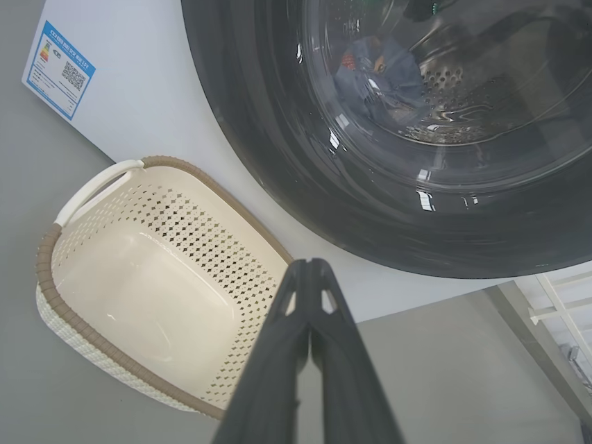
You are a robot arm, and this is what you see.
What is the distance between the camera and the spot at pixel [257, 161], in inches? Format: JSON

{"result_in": 14.1}

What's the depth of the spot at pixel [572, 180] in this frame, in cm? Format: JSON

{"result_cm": 28.4}

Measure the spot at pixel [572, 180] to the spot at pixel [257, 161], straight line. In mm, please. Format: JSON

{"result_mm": 299}

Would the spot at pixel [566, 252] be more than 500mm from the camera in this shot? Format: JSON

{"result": false}

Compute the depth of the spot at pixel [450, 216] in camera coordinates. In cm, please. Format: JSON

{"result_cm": 35.1}

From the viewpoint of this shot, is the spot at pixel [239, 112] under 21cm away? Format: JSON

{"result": false}

